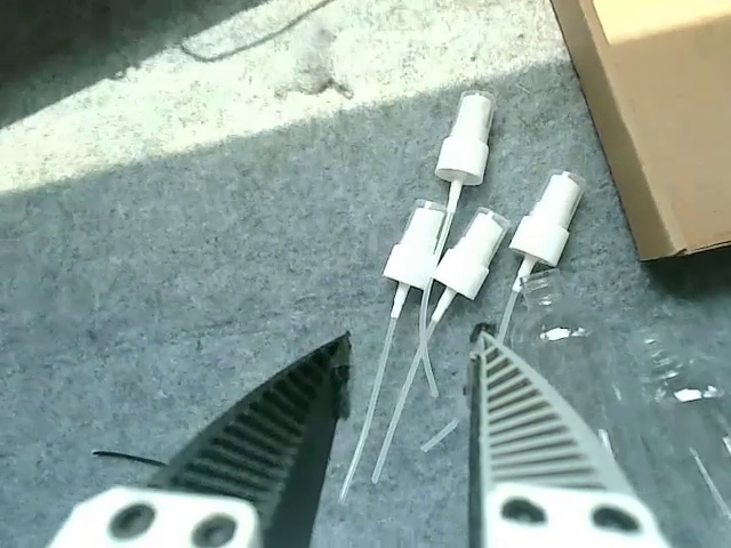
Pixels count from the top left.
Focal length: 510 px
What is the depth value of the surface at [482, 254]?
0.238 m.
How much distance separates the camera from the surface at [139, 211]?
0.297 m.
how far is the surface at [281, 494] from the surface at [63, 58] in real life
0.330 m.
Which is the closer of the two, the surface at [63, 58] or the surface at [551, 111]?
The surface at [551, 111].
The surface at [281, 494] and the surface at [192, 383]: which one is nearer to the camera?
The surface at [281, 494].
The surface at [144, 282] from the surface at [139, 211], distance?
0.041 m.
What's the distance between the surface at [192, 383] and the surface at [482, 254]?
0.172 m.
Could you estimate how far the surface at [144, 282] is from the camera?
0.295 m.
